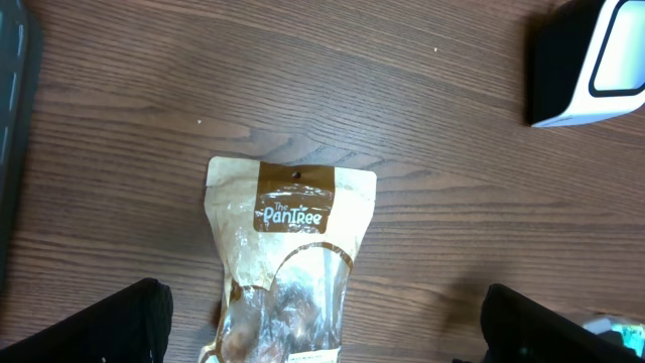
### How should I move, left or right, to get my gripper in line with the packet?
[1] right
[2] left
[2] left

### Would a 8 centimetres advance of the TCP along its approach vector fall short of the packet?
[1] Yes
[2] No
[1] Yes

